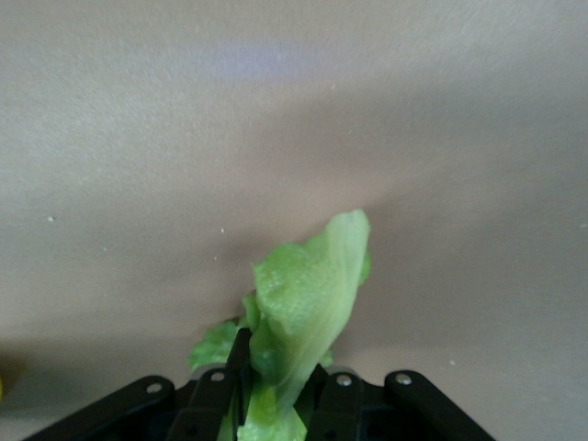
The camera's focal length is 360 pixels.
What is the depth value of the lettuce leaf located at column 308, row 304?
A) 0.780m B) 0.235m C) 0.428m D) 0.129m
D)
For this image, is point column 47, row 208 less than 0.086m away from the camera?
A) Yes B) No
B)
the depth at point column 66, row 186?
A) 0.042m B) 0.148m C) 0.279m D) 0.079m
B)
Camera distance of point column 522, row 236?
A) 0.152m B) 0.105m C) 0.072m D) 0.221m
A)
How far from the camera would you say point column 509, row 134 is?
A) 0.064m B) 0.306m C) 0.029m D) 0.140m
D)
distance camera point column 381, row 317
A) 0.162m B) 0.037m C) 0.099m D) 0.061m
A)
